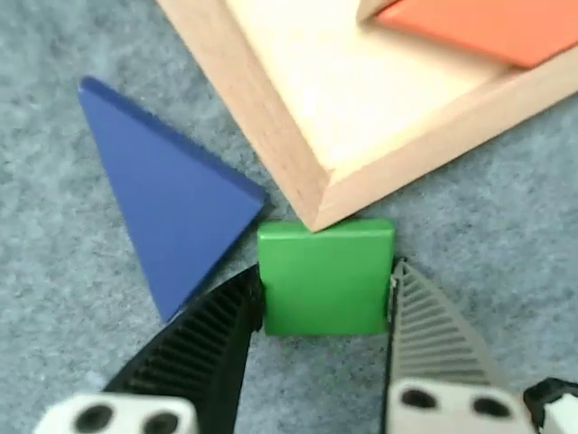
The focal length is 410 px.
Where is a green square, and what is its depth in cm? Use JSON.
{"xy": [325, 276], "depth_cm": 10.7}
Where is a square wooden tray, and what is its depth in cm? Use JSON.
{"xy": [271, 136], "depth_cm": 9.1}
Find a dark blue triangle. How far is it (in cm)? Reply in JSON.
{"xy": [172, 208], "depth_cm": 9.5}
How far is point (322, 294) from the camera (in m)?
0.110
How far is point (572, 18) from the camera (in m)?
0.081
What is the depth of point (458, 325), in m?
0.094
